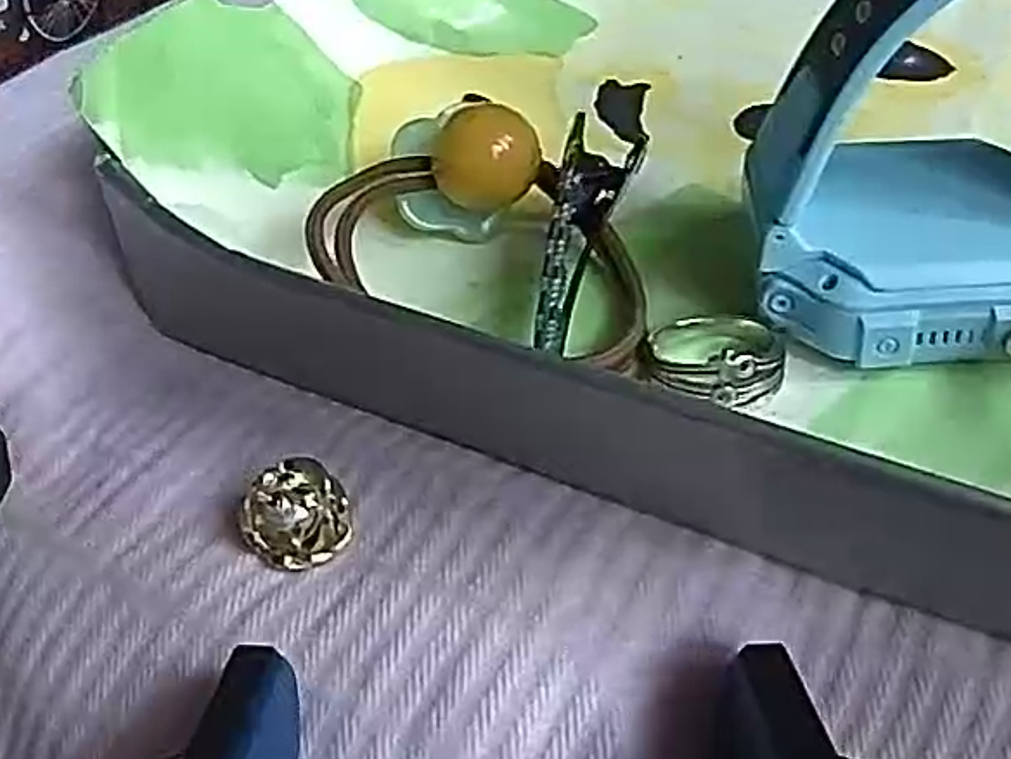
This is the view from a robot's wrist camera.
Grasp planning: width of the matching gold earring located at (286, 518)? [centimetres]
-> 1.5 cm
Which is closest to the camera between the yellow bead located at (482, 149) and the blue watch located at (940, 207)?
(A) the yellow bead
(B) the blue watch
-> (B)
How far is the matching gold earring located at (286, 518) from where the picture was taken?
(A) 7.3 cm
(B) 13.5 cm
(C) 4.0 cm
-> (B)
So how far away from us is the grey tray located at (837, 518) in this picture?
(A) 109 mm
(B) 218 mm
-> (A)
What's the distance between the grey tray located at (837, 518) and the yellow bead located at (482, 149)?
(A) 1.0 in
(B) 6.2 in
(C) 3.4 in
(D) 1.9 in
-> (C)
